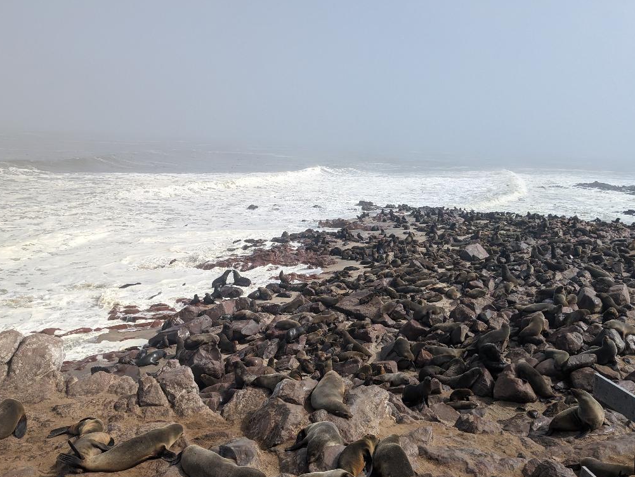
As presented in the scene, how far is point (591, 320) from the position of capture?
7.64 m

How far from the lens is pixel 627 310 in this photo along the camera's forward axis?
8.37 metres

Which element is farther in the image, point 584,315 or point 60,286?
point 60,286

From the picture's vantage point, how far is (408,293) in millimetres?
10015

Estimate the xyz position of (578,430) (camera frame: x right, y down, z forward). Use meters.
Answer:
(2.73, 2.00, 4.77)

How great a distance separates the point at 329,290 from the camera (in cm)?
1046

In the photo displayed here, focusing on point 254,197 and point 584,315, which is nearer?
point 584,315

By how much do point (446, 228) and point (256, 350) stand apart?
41.4 ft

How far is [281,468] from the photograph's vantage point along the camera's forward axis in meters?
3.98

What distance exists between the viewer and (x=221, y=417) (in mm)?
5065

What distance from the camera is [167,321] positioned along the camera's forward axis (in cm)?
884

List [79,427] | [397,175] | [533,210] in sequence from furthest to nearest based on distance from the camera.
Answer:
[397,175], [533,210], [79,427]

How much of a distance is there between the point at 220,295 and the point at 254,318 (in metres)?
2.17

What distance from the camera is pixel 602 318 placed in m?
8.00

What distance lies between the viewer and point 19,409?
4604 millimetres

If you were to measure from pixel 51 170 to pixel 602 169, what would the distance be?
67.4 m

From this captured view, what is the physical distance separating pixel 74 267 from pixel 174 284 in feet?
10.5

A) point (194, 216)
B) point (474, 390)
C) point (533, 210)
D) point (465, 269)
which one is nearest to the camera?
point (474, 390)

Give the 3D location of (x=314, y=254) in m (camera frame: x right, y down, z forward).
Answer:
(-0.08, 0.50, 14.52)

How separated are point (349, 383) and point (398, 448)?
7.49ft

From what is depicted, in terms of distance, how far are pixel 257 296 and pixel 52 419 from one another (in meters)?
5.89

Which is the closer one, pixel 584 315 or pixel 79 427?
pixel 79 427

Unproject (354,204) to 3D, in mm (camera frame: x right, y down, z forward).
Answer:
(2127, -1906, 26016)
